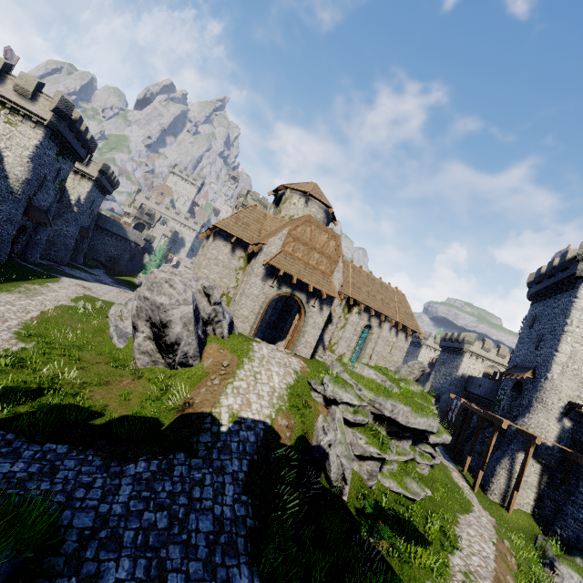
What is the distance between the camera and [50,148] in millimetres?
29766

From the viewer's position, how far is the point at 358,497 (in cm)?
1313

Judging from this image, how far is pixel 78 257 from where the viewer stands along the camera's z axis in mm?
52781

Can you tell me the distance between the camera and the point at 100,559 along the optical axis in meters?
5.82

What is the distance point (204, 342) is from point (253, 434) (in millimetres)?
6530

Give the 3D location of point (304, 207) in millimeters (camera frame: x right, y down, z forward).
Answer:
(1066, -6797, 23516)

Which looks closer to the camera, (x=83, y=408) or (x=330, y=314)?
(x=83, y=408)

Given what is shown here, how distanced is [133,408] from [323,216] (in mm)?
19119

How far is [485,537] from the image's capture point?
49.2ft

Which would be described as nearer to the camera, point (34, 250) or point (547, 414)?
point (547, 414)

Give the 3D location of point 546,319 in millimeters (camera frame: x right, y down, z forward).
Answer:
(25070, 2736, 28703)

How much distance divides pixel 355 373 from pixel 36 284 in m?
27.7

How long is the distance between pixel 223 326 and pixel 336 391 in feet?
23.2

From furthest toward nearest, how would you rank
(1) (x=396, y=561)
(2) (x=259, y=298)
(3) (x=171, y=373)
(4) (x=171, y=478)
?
(2) (x=259, y=298) > (3) (x=171, y=373) > (1) (x=396, y=561) > (4) (x=171, y=478)

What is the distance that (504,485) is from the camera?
22.5m

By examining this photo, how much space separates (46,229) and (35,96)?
15131mm

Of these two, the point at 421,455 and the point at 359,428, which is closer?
the point at 359,428

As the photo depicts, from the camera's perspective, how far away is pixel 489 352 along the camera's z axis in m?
49.3

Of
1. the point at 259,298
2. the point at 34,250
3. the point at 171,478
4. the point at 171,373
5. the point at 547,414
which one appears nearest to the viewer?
the point at 171,478

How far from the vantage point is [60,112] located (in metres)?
27.7

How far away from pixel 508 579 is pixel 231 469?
13984 mm

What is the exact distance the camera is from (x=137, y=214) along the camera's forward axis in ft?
227

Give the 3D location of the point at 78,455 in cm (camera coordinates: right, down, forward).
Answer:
(-619, 475, 848)
